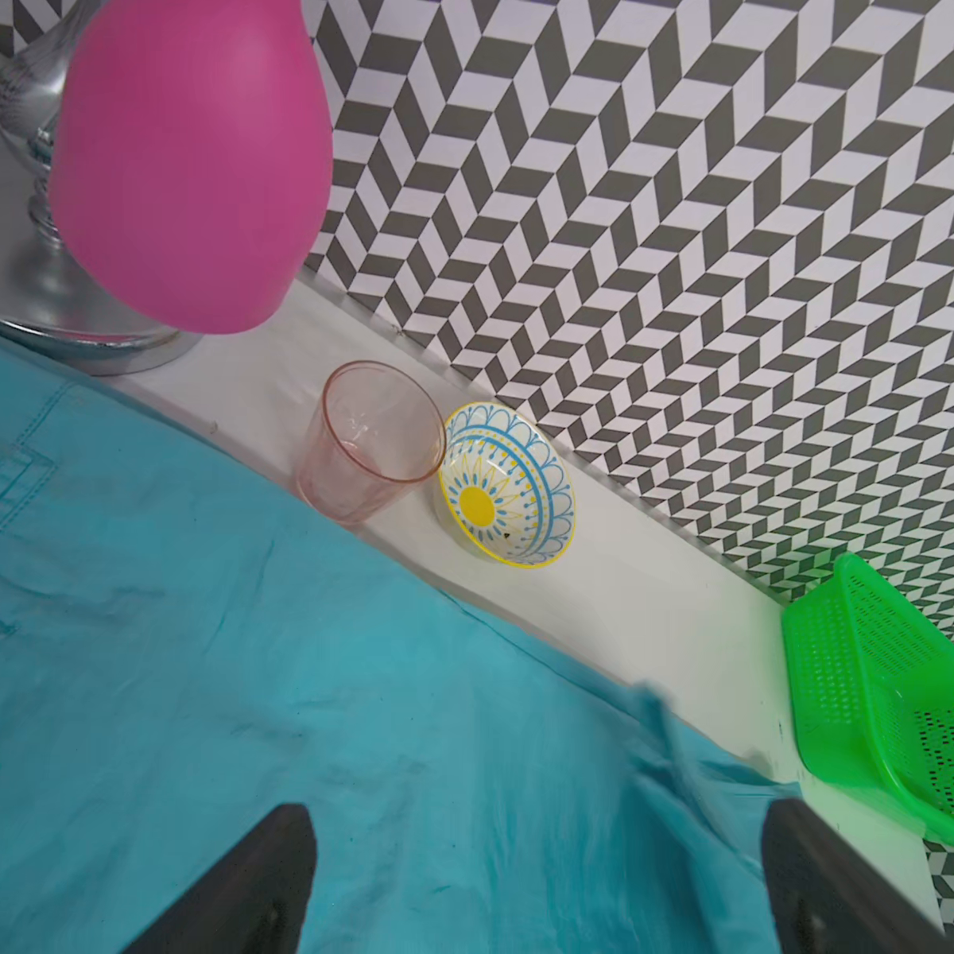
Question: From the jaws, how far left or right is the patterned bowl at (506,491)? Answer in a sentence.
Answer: It's 0.9 cm to the right.

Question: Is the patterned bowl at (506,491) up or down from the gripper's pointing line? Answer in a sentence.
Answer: Go down.

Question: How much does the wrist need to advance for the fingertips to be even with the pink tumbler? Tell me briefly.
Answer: 13.9 cm from the fingertips.

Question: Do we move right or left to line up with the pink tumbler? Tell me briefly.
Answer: Confirmed: left.

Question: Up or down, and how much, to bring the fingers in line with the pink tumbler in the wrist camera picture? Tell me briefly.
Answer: A correction of 9.6 cm up.

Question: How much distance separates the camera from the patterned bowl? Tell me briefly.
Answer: 45.8 cm from the camera.

